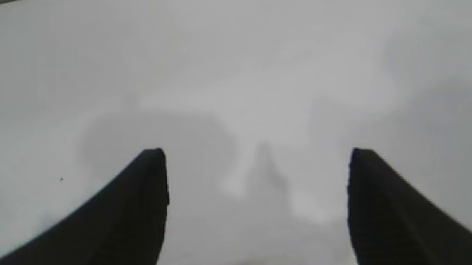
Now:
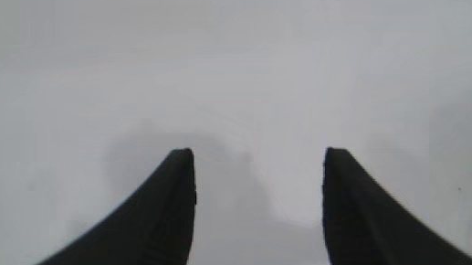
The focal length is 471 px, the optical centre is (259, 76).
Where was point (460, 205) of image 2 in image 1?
out of view
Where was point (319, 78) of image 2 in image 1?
out of view
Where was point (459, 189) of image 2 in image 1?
out of view
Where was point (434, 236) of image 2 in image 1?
on the gripper
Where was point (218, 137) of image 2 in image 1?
out of view
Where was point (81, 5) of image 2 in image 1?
out of view
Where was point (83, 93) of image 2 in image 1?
out of view
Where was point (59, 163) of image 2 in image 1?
out of view
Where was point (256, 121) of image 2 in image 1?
out of view
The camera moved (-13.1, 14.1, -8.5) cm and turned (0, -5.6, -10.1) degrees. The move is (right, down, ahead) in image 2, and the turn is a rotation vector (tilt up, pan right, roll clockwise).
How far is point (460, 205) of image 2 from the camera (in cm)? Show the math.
Match in image 1: out of view, so can't triangulate
Depth ≈ 31.5 cm
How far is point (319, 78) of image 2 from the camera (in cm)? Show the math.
Match in image 1: out of view, so can't triangulate
Depth ≈ 33.7 cm
